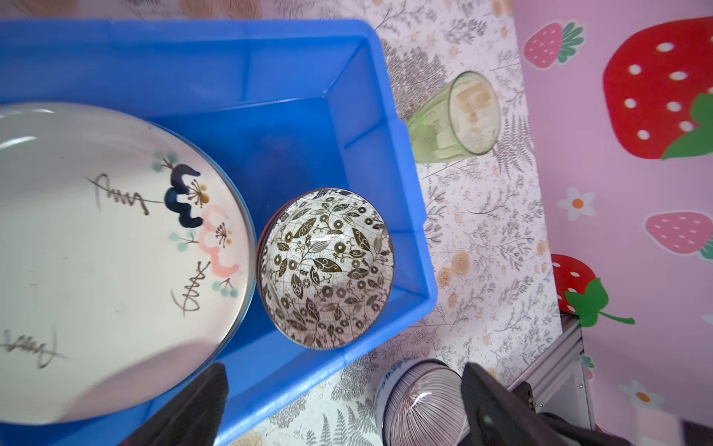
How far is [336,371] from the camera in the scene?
19.7cm

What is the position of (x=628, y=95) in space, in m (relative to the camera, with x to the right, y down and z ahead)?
(0.449, -0.206, 0.398)

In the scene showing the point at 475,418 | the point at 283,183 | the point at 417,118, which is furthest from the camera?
the point at 417,118

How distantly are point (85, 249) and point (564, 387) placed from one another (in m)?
0.800

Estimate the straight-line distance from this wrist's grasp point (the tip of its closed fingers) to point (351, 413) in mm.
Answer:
274

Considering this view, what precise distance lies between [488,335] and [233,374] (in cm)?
40.3

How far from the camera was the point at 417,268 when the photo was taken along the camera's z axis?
9.46 inches

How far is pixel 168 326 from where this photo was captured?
0.657ft

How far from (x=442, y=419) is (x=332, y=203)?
10.84 inches

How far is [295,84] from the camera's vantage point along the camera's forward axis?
241mm

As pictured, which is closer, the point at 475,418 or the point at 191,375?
the point at 475,418

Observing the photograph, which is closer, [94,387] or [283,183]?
[94,387]

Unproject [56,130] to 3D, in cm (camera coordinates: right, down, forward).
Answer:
(-18.9, -6.4, 16.3)

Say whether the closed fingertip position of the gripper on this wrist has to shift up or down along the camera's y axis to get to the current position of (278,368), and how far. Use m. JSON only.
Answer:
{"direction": "down", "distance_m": 0.052}

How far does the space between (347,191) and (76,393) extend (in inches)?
9.27

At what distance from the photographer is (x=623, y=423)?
540 millimetres

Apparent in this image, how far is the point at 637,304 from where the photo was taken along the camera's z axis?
464mm

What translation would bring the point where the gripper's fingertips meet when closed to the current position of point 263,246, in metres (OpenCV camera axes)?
(-0.062, -0.042, 0.095)

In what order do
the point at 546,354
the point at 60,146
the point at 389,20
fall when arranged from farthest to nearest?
the point at 546,354 > the point at 389,20 > the point at 60,146

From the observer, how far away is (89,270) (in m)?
0.181

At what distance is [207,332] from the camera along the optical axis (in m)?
0.206

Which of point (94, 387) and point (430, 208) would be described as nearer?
point (94, 387)

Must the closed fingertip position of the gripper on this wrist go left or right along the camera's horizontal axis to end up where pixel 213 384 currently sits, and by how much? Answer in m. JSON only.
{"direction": "left", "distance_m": 0.045}

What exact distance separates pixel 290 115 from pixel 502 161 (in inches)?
14.63

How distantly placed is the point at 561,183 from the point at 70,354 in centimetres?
73.5

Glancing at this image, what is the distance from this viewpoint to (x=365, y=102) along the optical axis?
232mm

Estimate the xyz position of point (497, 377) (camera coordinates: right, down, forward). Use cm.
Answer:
(26.6, 23.5, 43.7)
